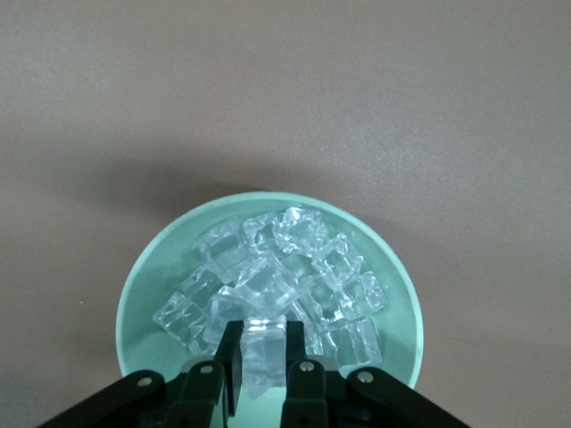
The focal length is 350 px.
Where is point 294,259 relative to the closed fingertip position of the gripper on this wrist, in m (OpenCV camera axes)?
(0.014, -0.038, 0.008)

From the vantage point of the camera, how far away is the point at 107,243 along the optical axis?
0.661 ft

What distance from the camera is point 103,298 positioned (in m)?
0.21

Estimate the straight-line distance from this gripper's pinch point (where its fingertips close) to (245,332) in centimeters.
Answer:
1.7

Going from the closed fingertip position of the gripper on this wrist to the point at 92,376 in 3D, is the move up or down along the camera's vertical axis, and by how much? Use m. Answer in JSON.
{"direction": "down", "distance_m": 0.041}

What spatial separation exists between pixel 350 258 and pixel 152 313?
0.332 ft

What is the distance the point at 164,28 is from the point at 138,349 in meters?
0.17

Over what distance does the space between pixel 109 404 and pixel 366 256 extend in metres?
0.12

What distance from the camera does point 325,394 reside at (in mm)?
101

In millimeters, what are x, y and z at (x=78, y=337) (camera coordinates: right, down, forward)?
(-128, 75, 210)

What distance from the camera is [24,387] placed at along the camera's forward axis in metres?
0.21

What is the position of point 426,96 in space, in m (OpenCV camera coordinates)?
(0.075, -0.065, 0.186)

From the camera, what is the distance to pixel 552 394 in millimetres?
207

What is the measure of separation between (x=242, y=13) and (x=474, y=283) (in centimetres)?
19.9

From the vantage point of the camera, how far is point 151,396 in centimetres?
10.4

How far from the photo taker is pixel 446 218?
7.66 inches

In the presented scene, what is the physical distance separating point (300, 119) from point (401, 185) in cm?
6.7

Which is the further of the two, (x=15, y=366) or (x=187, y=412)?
(x=15, y=366)

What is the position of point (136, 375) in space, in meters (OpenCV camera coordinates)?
(-0.048, 0.051, 0.109)

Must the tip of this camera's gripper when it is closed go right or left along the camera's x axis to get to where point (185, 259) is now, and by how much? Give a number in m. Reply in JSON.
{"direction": "left", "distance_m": 0.041}

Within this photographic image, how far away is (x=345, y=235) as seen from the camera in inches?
6.45

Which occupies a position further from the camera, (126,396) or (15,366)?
(15,366)

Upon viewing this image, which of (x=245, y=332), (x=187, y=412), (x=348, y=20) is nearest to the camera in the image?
(x=187, y=412)

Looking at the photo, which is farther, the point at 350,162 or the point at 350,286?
the point at 350,162

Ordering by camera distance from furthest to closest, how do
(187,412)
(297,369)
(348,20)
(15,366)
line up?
1. (15,366)
2. (348,20)
3. (297,369)
4. (187,412)

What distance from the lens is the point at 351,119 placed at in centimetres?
18.9

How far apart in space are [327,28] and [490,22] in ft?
0.28
